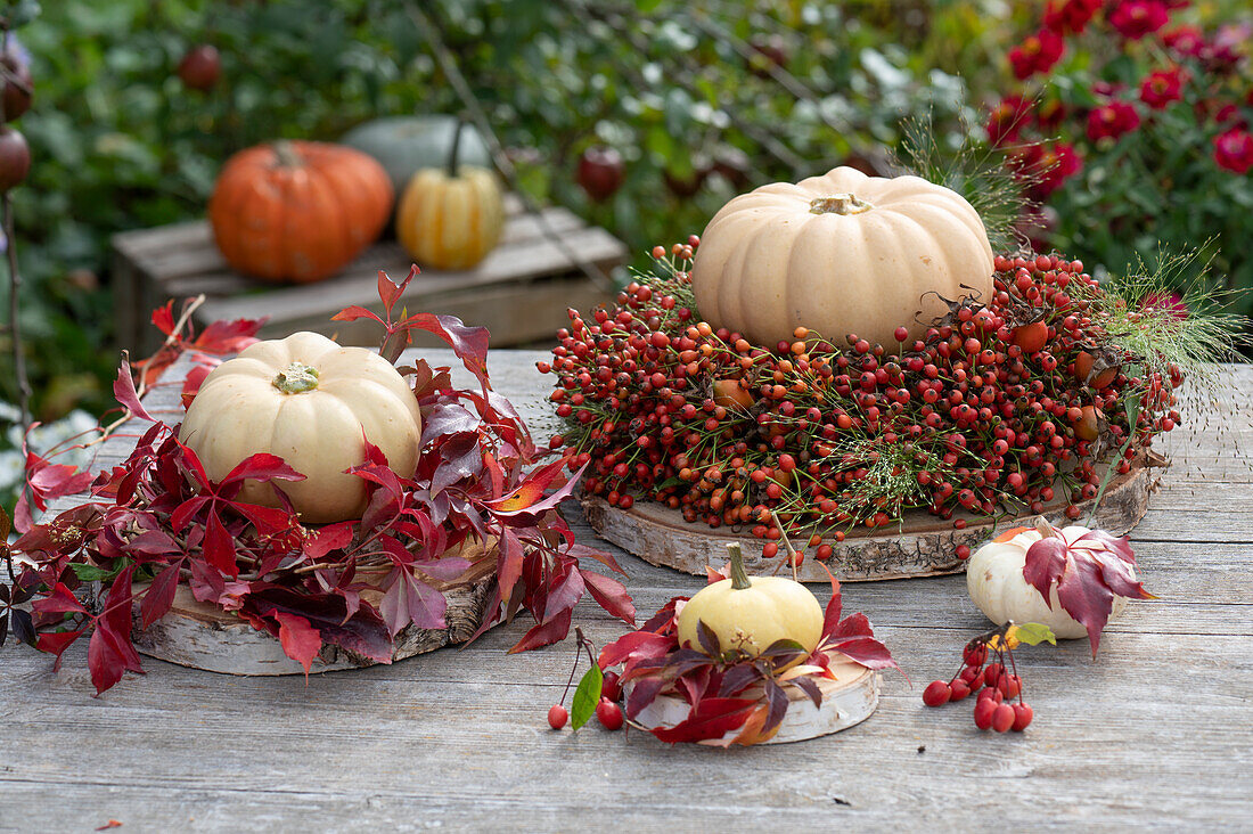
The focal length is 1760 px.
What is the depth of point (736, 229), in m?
1.07
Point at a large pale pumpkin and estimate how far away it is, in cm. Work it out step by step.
Position in the image: (840, 259)
Edges: (691, 274), (988, 244)
Span in the image = √((988 - 691)² + (274 - 244)²) = 299 px
True span ≈ 17.7 cm
Distance = focal length × true span / span in the image = 1760 × 17.7 / 299 = 104.2 cm
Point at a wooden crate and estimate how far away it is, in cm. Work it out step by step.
Position in the image: (471, 295)
Edges: (116, 291), (624, 261)
Span in the image = √((624 - 116)² + (291 - 261)²) = 509 px
True span ≈ 54.0 cm
Distance = focal length × true span / span in the image = 1760 × 54.0 / 509 = 186.7 cm
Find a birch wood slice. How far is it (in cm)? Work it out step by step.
Position in the image: (862, 545)
Edges: (602, 534), (1143, 514)
Span in the image = √((1143 - 602)² + (534 - 514)²) = 541 px
True span ≈ 31.1 cm
Distance = focal length × true span / span in the image = 1760 × 31.1 / 541 = 101.2 cm
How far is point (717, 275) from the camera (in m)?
1.08
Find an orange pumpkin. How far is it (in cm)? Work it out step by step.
Position in the image: (299, 210)
Edges: (211, 223), (391, 194)
Span in the image = √((391 - 211)² + (223 - 194)²) = 182 px
True span ≈ 18.3 cm
Distance = focal length × true span / span in the image = 1760 × 18.3 / 182 = 177.0 cm
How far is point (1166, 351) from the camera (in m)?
1.00
